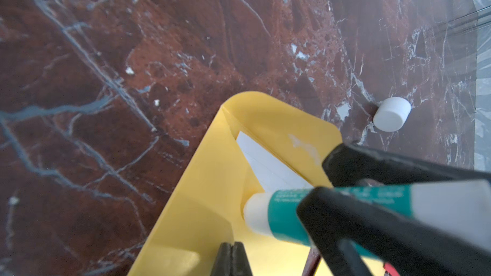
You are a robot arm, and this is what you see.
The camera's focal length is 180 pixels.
Along the gripper's pointing direction, how far is the fingertip plane from the cap at (392, 116), in m? Just the number.
Answer:
0.101
Left of the end effector or right of it, where's the envelope at (197, 190)?
Answer:
left
Relative to the gripper's current aim, how far over and up or down is the cap at (392, 116), in m? Just the number. Count right and down as positive.
Answer:
[0.150, -0.038]
How far would my fingertips travel in a straight line to get to the white sheet at (265, 162), in m? Just the number.
Answer:
0.051
The glue stick at (284, 212) — how much sideways and how much up or down to line up, in m? Just the number. Positive means right and down.
Answer:
[0.023, -0.029]
